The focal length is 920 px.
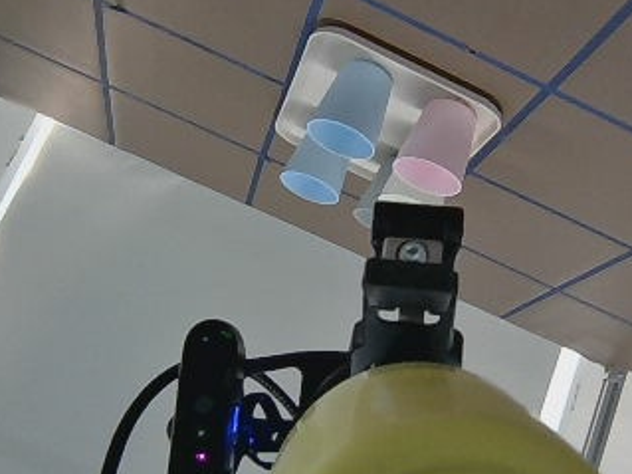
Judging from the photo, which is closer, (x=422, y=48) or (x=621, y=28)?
(x=621, y=28)

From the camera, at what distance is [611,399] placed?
1622mm

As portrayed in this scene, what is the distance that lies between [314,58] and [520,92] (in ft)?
0.76

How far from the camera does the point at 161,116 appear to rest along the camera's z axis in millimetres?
1336

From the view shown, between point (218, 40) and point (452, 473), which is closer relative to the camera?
point (452, 473)

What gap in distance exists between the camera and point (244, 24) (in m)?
1.00

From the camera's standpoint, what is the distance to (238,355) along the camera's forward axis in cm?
36.5

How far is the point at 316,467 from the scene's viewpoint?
145 mm

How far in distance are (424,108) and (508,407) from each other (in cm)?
87.6

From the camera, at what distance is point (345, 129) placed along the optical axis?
0.94 m

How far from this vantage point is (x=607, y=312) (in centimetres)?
135.7

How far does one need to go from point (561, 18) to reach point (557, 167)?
26.7 cm

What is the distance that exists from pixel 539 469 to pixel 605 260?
1.11 metres

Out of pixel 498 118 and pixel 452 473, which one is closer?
pixel 452 473

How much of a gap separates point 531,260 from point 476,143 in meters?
0.33

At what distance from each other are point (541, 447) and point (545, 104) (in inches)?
31.97

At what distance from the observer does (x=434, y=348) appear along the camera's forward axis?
0.880 ft

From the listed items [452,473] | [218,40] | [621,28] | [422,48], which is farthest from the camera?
[218,40]

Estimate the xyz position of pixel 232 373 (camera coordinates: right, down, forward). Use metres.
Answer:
(-0.032, 0.054, 0.363)

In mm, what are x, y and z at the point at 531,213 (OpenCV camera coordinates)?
(273, -30, 1152)

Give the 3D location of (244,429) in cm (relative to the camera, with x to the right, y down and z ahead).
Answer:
(-2.8, 7.5, 35.8)

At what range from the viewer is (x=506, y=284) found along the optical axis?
141.8cm

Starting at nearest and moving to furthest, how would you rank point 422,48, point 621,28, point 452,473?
point 452,473
point 621,28
point 422,48
